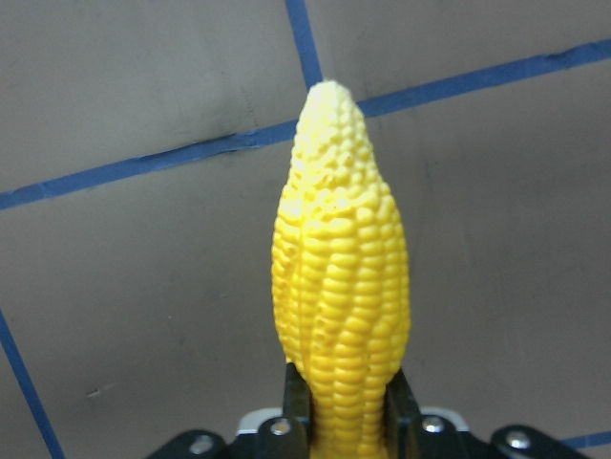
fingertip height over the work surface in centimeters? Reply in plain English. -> I'd estimate 11.3 cm.
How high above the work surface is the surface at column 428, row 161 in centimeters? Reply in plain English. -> It's 0.0 cm up.
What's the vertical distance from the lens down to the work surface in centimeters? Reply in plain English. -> The camera is at 25.5 cm.
